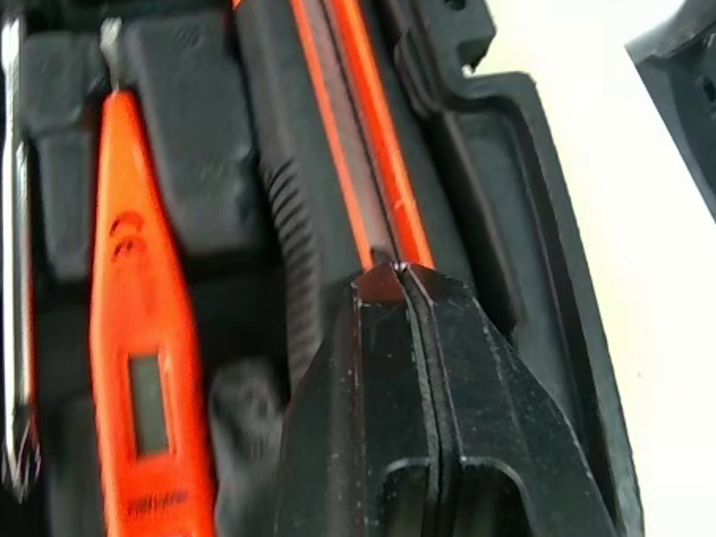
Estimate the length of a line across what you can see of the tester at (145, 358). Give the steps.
True span ~ 1.7 cm
Endpoints: (91, 364), (198, 354)
Span in the image = sqrt((198 - 91)**2 + (364 - 354)**2) = 107 px
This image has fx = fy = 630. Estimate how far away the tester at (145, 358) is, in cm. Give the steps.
Distance from the camera = focal length * true span / span in the image = 630 * 1.7 / 107 = 10.0 cm
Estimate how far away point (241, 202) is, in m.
0.11
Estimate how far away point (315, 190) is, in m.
0.11
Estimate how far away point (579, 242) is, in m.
0.11
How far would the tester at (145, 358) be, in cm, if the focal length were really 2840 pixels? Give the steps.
Distance from the camera = focal length * true span / span in the image = 2840 * 1.7 / 107 = 45.1 cm
